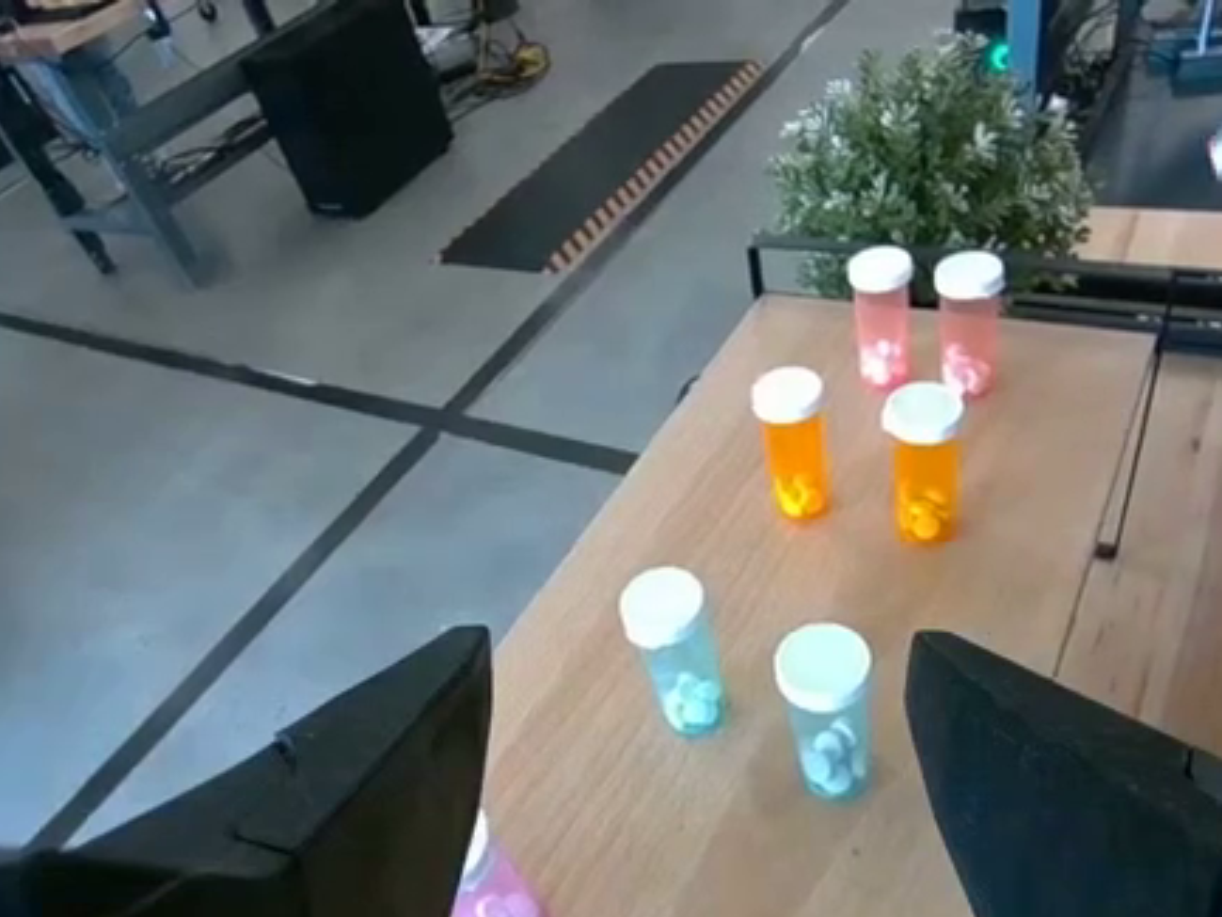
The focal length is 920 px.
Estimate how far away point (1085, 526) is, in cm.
34.3
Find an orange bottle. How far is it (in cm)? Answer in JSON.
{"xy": [788, 390], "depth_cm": 34.5}
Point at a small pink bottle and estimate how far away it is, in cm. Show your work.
Position in the image: (972, 272)
Edge pixels: (969, 252), (969, 399)
Size in pixels = 399 − 252 = 147 px
Physical size ≈ 6.5 cm
Depth = focal length × physical size ÷ size in pixels = 920 × 6.5 ÷ 147 = 40.7 cm
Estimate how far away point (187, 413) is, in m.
2.51
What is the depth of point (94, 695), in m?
1.81
